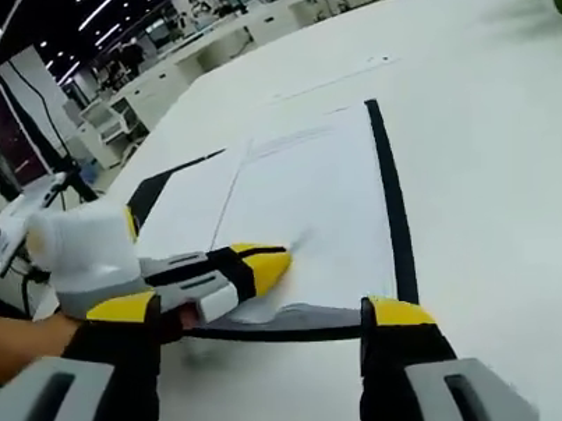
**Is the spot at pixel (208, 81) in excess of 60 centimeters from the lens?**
Yes

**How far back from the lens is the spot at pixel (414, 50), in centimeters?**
43.9 centimeters

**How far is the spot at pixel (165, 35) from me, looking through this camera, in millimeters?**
4669 millimeters

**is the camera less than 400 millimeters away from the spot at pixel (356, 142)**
Yes

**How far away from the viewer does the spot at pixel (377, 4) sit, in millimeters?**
790 millimeters

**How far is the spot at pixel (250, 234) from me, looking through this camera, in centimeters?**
30.1 centimeters

